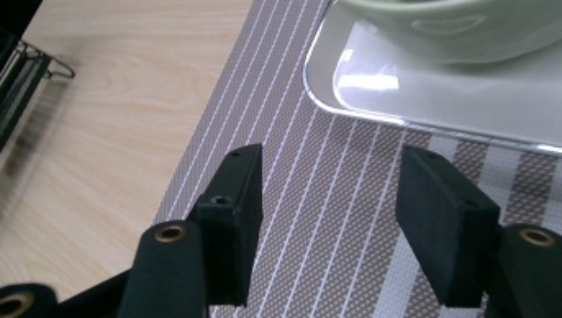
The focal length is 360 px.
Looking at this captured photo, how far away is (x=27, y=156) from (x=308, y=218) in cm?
35.9

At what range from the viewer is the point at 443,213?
7.4 centimetres

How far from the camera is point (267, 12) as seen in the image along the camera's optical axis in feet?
0.797

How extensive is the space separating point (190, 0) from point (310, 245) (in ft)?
0.807

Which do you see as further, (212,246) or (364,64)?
(364,64)

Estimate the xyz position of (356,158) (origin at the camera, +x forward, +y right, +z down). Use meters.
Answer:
(0.167, 0.036, 0.000)

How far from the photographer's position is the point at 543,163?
123mm

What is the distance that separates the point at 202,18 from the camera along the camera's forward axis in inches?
11.33

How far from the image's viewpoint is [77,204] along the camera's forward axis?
11.65 inches

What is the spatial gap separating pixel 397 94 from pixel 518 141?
54 mm

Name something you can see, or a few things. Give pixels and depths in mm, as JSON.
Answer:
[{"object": "bowl", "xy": [474, 7], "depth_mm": 88}]

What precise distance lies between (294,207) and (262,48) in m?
0.113

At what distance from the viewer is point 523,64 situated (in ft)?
0.446

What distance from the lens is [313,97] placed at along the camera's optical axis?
0.170m

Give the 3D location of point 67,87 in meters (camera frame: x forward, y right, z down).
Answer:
(0.394, -0.232, -0.078)

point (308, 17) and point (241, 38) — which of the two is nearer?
point (308, 17)

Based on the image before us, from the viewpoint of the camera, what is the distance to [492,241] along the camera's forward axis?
68 mm

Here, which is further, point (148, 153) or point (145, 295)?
point (148, 153)
